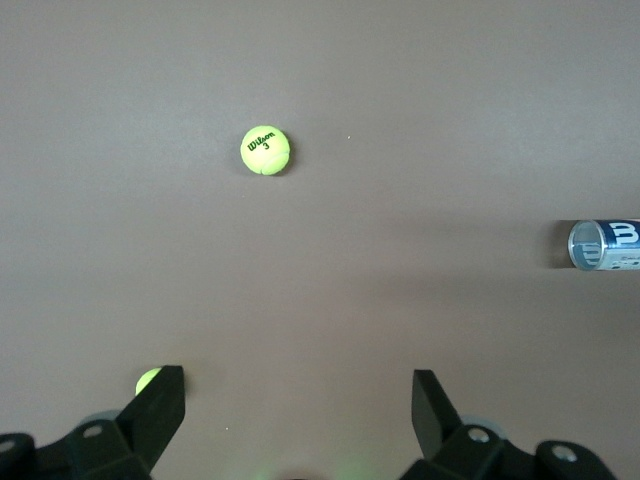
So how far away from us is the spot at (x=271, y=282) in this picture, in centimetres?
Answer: Approx. 61.8 cm.
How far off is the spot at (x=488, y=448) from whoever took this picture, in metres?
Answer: Approx. 0.098 m.
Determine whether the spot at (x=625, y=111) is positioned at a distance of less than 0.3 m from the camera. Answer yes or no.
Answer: No.
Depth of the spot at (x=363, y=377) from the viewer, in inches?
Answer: Approx. 25.3 in.
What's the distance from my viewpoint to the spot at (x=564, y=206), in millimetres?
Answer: Approx. 590 mm.
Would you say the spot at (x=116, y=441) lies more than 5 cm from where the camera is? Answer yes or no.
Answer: Yes.
